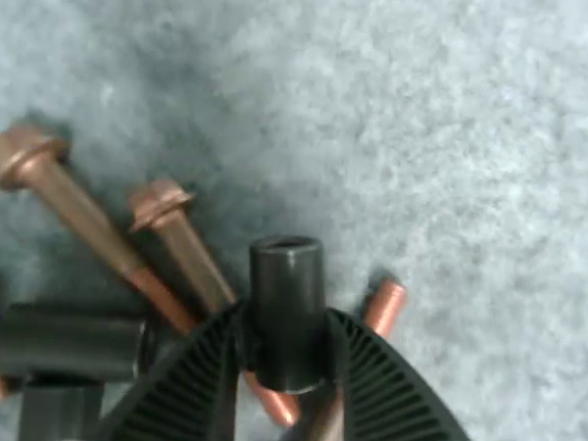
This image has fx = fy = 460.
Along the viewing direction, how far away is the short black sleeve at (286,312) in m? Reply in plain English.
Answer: Relative to the camera, the short black sleeve at (286,312) sits at a depth of 0.107 meters.
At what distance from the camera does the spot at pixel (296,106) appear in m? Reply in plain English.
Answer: Relative to the camera, the spot at pixel (296,106) sits at a depth of 0.139 meters.
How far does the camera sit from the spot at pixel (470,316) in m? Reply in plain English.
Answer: The camera depth at the spot at pixel (470,316) is 0.134 meters.
